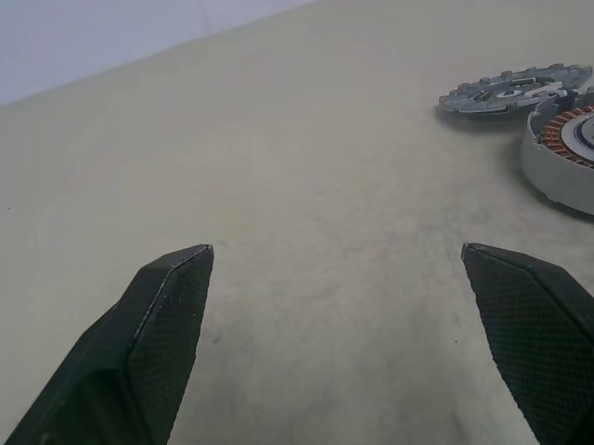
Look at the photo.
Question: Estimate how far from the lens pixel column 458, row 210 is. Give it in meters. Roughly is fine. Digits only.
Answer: 0.16

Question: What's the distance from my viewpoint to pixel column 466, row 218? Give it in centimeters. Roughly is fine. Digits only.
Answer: 15

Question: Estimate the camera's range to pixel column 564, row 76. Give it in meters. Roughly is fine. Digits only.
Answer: 0.19

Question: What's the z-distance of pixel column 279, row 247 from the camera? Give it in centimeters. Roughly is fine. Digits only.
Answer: 16

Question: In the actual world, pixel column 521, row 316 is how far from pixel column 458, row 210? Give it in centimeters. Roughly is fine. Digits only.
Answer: 9

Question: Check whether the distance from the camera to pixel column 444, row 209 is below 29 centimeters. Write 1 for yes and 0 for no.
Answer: 1

